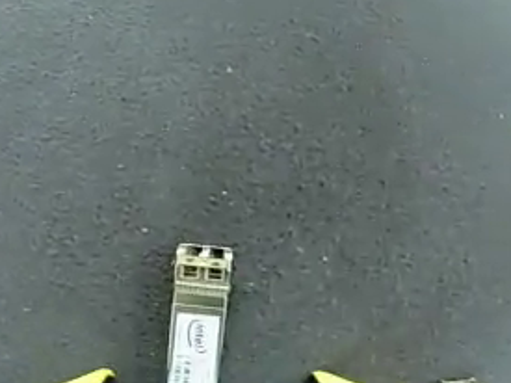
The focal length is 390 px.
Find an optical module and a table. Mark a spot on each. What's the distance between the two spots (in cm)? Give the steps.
Optical module: at (196, 369), depth ≈ 9.9 cm
Table: at (155, 52), depth ≈ 11.2 cm
Offset across the image ≈ 9.3 cm
Depth offset = 11.2 − 9.9 = 1.3 cm
Distance = √(offset across the image² + depth offset²) = √(9.3² + 1.3²) = 9.4 cm
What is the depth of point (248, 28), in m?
0.111
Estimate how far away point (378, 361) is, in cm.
10.3
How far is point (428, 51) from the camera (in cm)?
10.6
